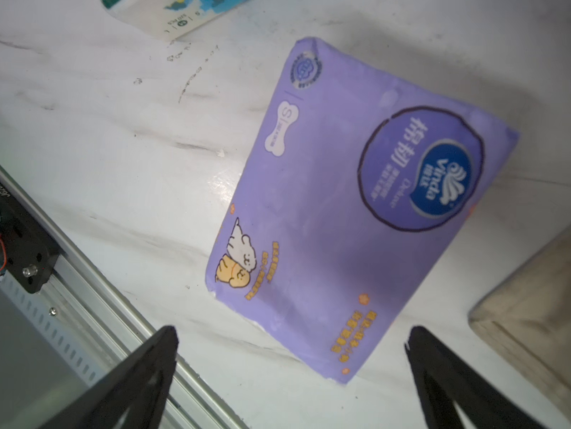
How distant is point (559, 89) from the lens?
11.8 centimetres

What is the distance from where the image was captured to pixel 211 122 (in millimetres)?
178

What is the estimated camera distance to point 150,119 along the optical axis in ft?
0.629

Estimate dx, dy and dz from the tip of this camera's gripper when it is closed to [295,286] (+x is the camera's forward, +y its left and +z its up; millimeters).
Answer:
(22, -2, 15)

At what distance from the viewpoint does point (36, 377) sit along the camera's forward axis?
1.038 feet

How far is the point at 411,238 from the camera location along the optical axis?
0.325ft

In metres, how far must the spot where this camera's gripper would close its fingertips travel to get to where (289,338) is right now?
0.032

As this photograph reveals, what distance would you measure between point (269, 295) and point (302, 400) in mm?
137

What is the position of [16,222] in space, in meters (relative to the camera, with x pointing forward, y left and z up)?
(0.253, 0.275, -0.008)

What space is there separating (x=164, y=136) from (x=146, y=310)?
15.5 centimetres

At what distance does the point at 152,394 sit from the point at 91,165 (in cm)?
21.1

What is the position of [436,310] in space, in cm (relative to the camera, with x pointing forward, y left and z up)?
(16.0, -10.1, -5.9)

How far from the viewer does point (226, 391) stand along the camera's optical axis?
9.00 inches

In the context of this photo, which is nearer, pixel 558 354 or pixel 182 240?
pixel 558 354

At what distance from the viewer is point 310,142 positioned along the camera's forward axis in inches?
4.09

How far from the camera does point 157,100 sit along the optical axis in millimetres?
186

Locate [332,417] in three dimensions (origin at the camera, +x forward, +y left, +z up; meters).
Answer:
(0.201, -0.039, -0.154)

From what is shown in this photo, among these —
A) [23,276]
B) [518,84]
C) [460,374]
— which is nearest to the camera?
[460,374]

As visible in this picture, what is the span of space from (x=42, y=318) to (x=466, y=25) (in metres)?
0.461

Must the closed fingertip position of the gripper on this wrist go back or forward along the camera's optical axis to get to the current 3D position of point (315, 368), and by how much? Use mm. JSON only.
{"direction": "forward", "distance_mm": 30}

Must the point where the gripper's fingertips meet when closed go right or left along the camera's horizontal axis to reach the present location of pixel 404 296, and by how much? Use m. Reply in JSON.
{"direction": "right", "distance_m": 0.049}

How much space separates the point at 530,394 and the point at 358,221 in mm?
172

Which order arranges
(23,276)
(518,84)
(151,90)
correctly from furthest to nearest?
(23,276) → (151,90) → (518,84)

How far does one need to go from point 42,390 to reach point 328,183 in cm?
44.8

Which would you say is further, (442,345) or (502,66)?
(502,66)

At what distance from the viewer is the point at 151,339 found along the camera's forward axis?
88mm

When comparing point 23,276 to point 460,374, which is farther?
point 23,276
